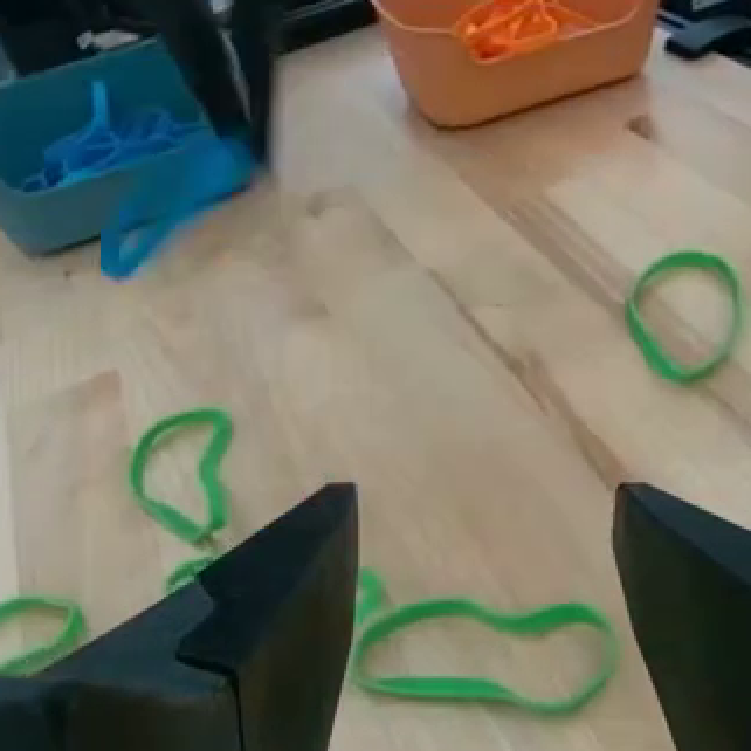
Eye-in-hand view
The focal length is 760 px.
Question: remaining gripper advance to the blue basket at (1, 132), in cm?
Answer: 35.6

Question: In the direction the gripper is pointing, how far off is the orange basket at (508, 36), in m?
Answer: 0.358

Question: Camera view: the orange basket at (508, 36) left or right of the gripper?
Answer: right

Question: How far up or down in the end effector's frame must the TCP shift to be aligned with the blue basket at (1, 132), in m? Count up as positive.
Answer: 0.050

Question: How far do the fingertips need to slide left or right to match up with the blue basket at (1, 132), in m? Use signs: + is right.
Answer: -0.253

